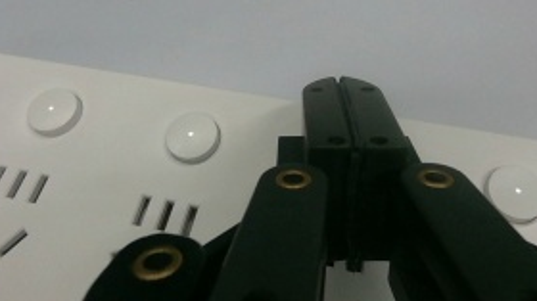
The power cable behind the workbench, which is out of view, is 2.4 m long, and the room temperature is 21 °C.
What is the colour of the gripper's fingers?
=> The gripper's fingers are black.
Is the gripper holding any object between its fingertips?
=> No object is visible between the fingertips, which appear to be closed together.
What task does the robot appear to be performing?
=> The gripper appears to be positioned over a white panel with round buttons and slots, possibly to press a button or interact with the panel.
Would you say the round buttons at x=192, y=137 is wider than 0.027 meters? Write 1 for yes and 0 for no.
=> 0
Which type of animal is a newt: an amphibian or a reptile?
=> A newt is an amphibian.
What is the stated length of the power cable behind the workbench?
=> 2.4 m
